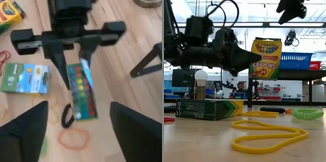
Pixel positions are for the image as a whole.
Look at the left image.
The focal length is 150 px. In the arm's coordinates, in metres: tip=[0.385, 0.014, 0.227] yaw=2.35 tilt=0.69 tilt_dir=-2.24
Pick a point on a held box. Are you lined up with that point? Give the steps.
Held box: pixel (82, 91)
Where the gripper would land, going straight down: (82, 117)
Offset right in the picture ≈ 0.000 m
Offset up in the picture ≈ 0.037 m
Picture right, in the arm's axes = (cos(yaw), sin(yaw)) = (cos(2.35), sin(2.35)) = (-0.703, 0.711)
Picture up, in the arm's axes = (-sin(yaw), cos(yaw)) = (-0.711, -0.703)
Move = offset right × picture right + offset up × picture up = 0.000 × (-0.703, 0.711) + 0.037 × (-0.711, -0.703) = (-0.026, -0.026) m
Target = tip + move = (0.385, 0.014) + (-0.026, -0.026) = (0.359, -0.012) m
Length of the move = √((-0.026)² + (-0.026)²) = 0.037 m
Lined up (within 0.02 m)? 0.037 ≥ 0.02, so no
